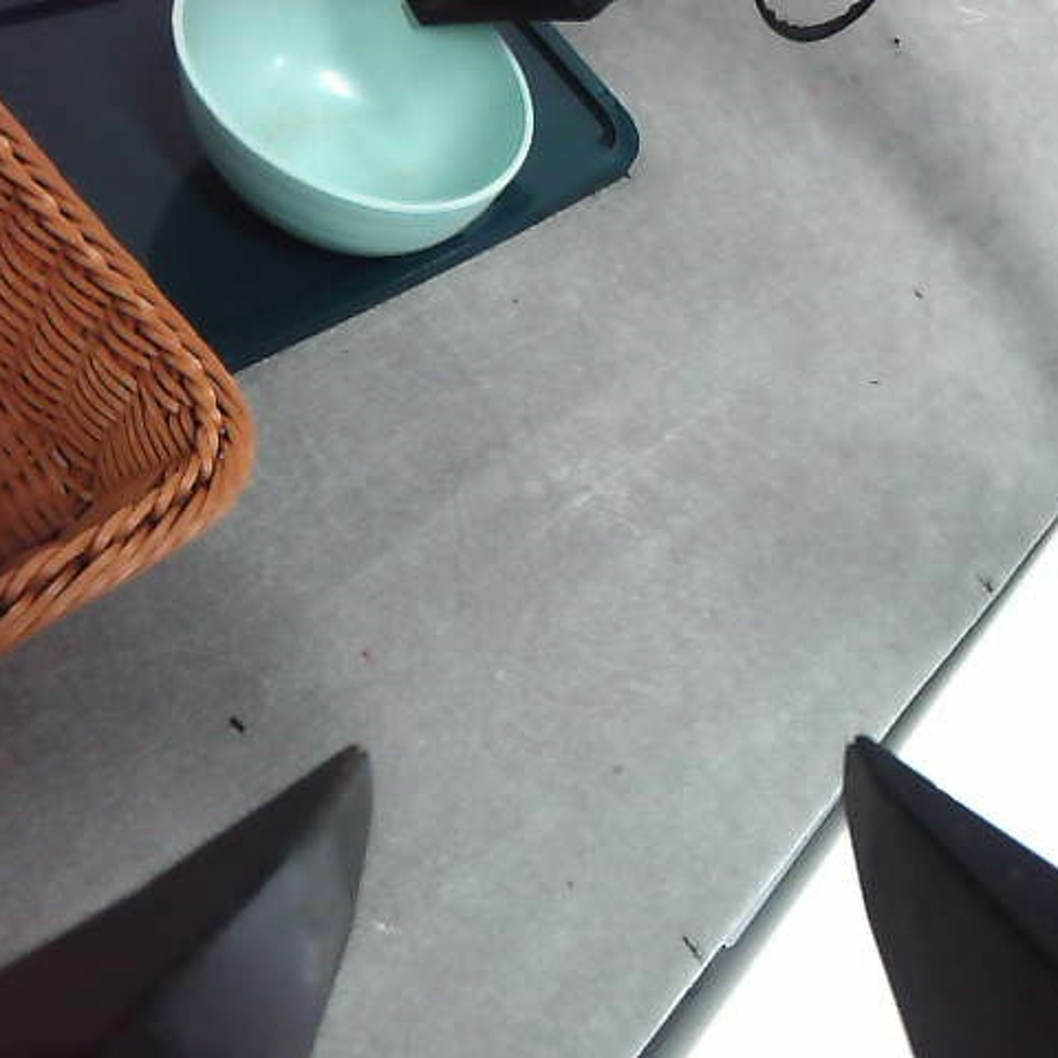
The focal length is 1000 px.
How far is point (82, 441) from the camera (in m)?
0.29
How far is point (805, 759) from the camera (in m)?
0.37
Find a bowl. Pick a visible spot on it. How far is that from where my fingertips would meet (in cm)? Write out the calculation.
Where the fingertips would meet: pixel (619, 770), depth ~ 12.3 cm
Bowl: pixel (366, 126), depth ~ 39.7 cm
Ahead = object depth - fingertip depth = 39.7 - 12.3 = 27.4 cm
Right of the fingertips ~ -9.8 cm
Down from the fingertips ~ -18.9 cm
Total distance = sqrt(ahead**2 + right**2 + down**2) = sqrt(27.4**2 + (-9.8)**2 + (-18.9)**2) = 34.7 cm
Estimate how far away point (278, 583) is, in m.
0.32
